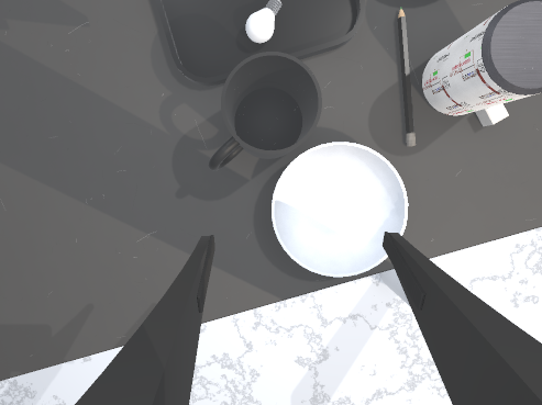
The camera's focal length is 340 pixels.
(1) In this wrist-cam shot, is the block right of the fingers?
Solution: Yes.
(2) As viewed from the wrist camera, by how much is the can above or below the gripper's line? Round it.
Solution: 2 inches up.
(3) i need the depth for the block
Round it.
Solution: About 14 inches.
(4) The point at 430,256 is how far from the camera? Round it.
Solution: About 15 inches.
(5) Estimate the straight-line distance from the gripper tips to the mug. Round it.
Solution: About 11 inches.
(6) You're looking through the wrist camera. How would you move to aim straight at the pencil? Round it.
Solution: 6 inches to the right, then 1 inch up.
